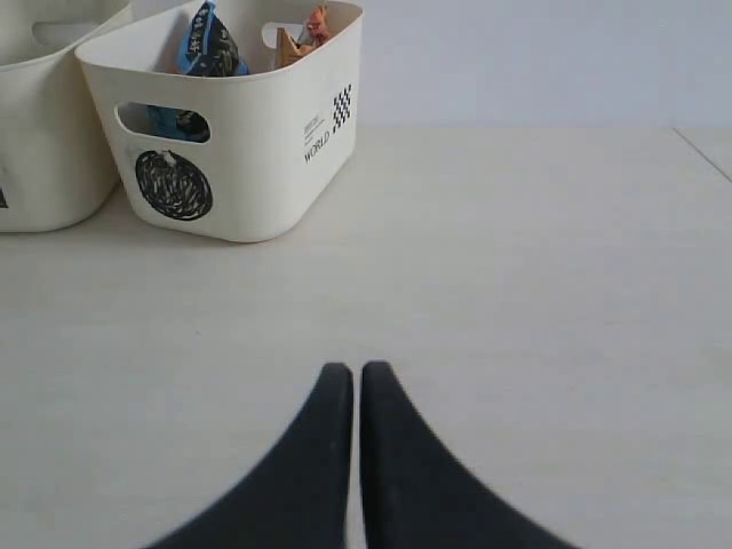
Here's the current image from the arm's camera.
Report the depth value at the surface at <555, 391>. I need it in m.
approx. 0.341 m
Depth to the surface at <571, 182>, please. I need it in m.
approx. 0.554 m
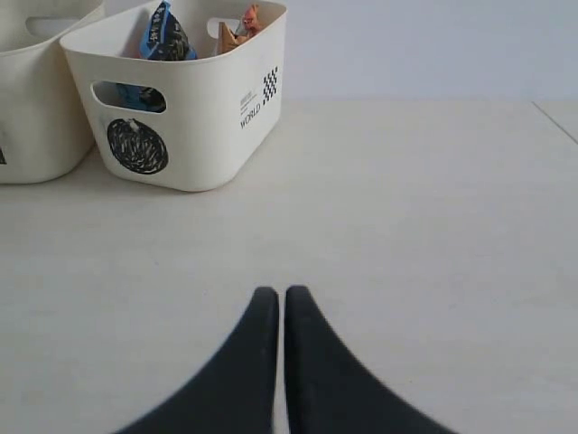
Report the depth value at the surface at <328, 48>. I need it in m.
approx. 0.623 m
Depth to the surface at <152, 117>, please. I need it in m.
approx. 0.415 m
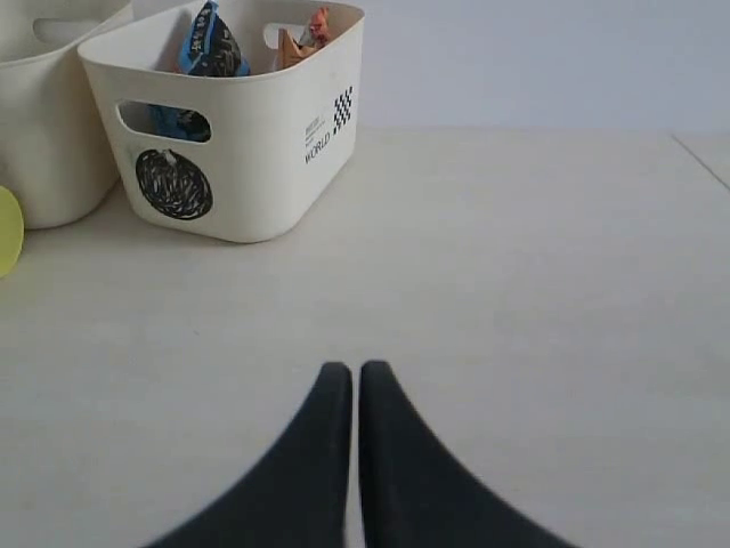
Report the depth value at the surface at <680, 129>. I need it in m.
approx. 0.655 m
Depth to the surface at <587, 429>, please. I need it in m.
approx. 0.322 m
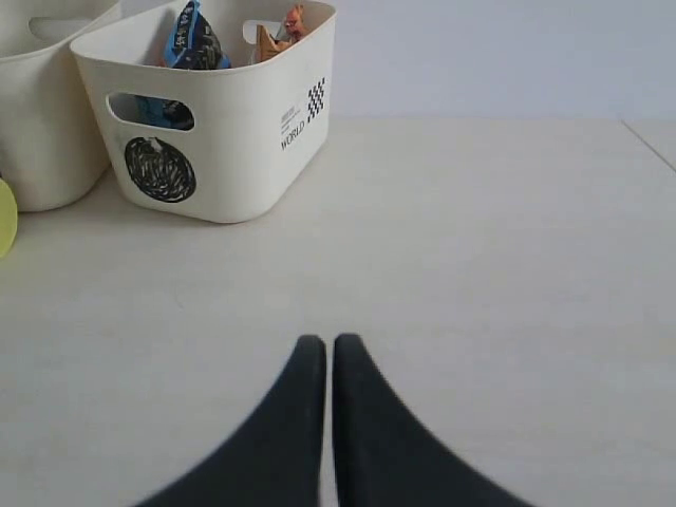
Report the depth value at the surface at <602, 456>. I need it in m.
approx. 0.289 m
Depth to the surface at <216, 139>, please. I need it in m.
approx. 0.409 m
